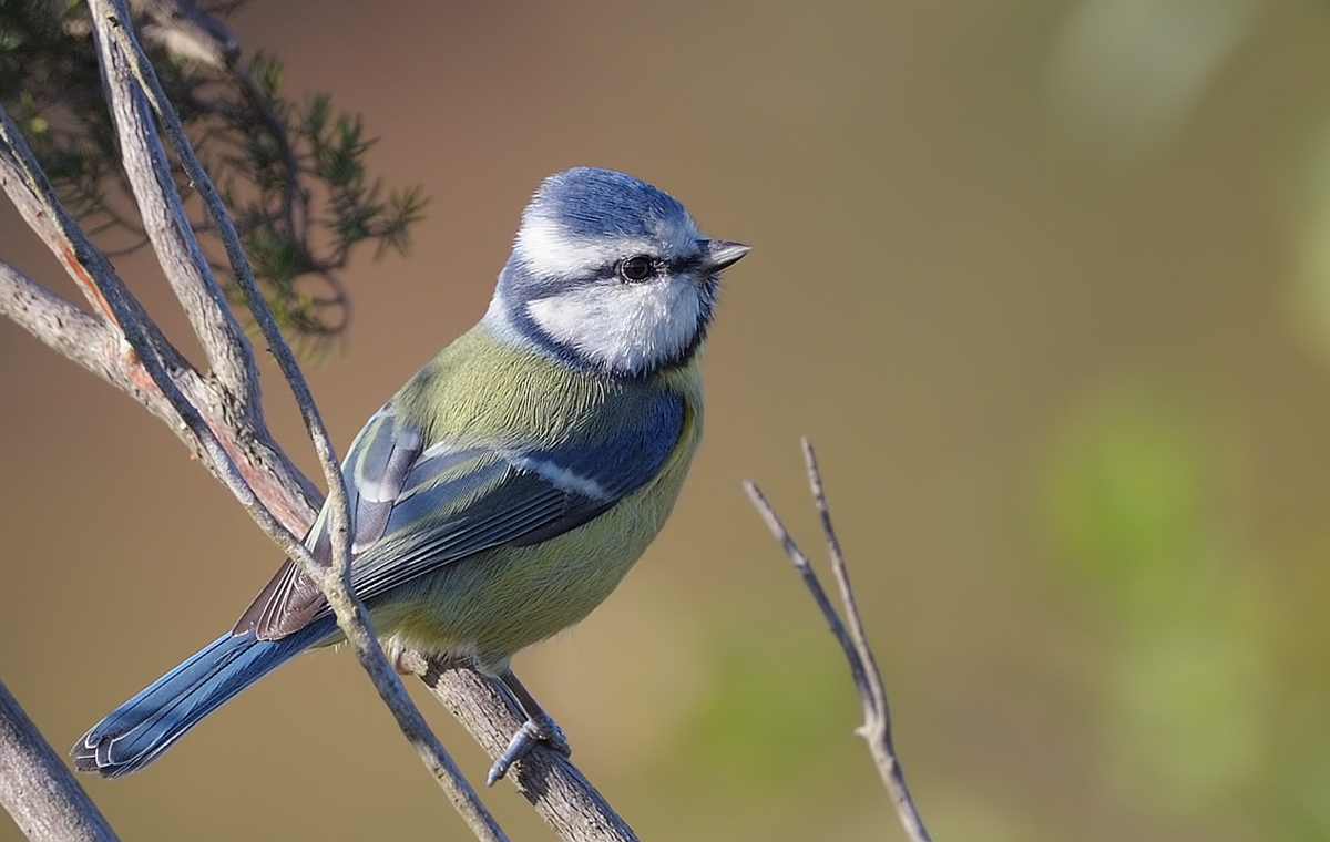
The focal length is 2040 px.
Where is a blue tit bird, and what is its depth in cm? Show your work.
Pixel: (499, 465)
Edge pixels: (121, 774), (712, 243)
Apparent span = √((712 − 121)² + (774 − 243)²) = 795 px
Physical span ≈ 10.0 cm
Distance = focal length × physical span ÷ apparent span = 2040 × 10.0 ÷ 795 = 25.7 cm
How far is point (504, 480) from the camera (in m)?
0.25
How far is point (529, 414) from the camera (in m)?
0.26
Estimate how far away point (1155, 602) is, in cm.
24.1
